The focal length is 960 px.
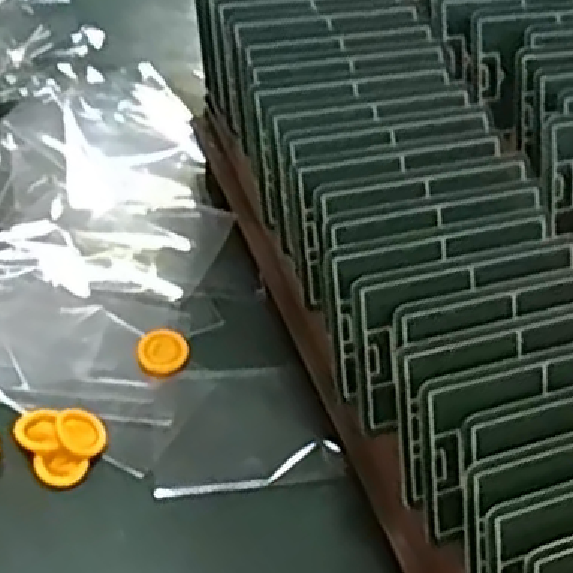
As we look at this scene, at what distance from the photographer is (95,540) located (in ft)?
1.143

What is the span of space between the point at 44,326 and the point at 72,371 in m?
0.025

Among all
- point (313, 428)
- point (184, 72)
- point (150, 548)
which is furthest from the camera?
point (184, 72)

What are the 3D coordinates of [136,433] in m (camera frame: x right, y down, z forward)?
(-0.059, 0.058, 0.380)

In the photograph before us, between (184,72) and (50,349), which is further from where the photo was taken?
(184,72)

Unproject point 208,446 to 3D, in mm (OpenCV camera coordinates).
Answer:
(-31, 63, 378)

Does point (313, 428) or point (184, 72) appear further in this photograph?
point (184, 72)

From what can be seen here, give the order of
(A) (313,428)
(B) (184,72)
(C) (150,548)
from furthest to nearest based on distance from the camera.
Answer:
(B) (184,72) > (A) (313,428) > (C) (150,548)

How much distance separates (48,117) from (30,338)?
140 millimetres

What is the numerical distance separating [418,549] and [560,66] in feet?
0.654

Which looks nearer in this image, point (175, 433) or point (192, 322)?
point (175, 433)

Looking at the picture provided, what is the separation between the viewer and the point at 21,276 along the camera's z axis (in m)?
0.420

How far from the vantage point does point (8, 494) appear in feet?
1.170

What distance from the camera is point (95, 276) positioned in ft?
1.393

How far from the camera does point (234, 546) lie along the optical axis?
35.2 centimetres

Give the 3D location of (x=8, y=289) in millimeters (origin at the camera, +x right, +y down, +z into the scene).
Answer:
(-117, 2, 414)

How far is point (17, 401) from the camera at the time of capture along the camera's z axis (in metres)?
0.384

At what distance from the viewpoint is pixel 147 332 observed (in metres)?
0.412

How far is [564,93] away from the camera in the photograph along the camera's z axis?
0.377m

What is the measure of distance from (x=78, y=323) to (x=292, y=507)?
4.80 inches

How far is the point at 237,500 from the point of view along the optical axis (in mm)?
364

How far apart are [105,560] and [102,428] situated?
0.177ft

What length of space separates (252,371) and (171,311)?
0.147ft
